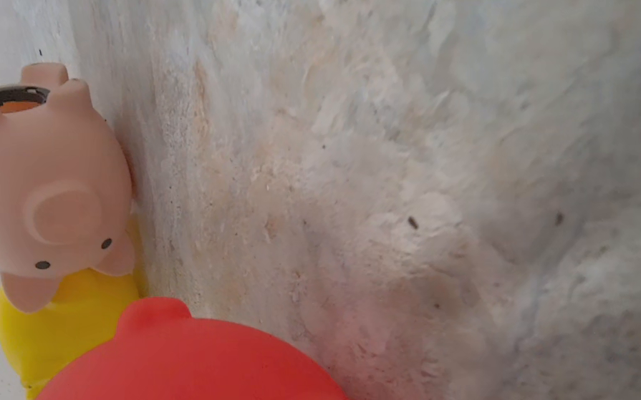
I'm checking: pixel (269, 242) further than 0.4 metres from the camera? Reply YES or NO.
NO
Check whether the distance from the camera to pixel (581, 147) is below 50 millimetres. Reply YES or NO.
NO
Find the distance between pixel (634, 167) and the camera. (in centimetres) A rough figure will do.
8
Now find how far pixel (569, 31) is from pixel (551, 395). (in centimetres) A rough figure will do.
6
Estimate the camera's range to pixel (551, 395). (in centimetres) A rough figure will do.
9
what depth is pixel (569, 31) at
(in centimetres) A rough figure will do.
8
